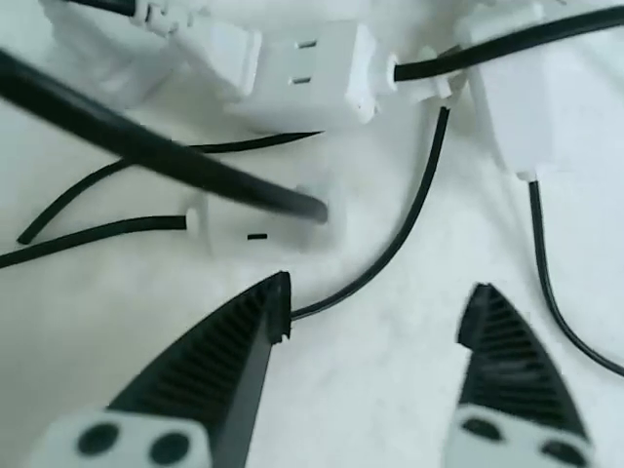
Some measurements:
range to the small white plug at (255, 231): 7 in.
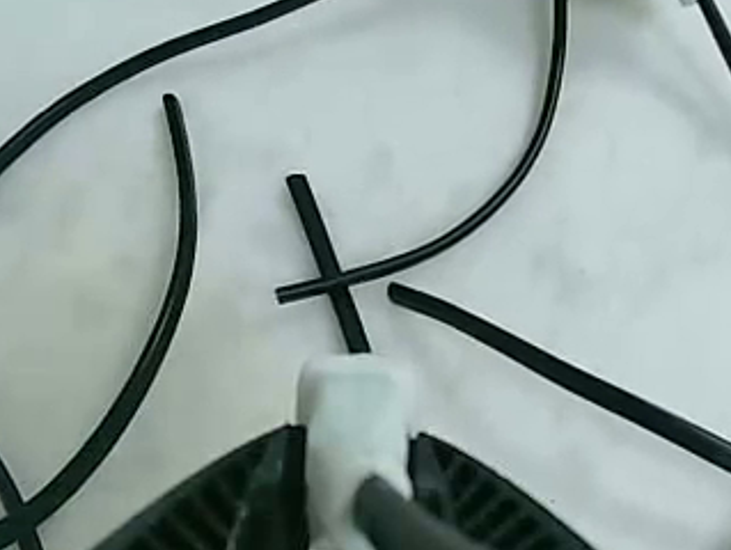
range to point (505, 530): 4 in.
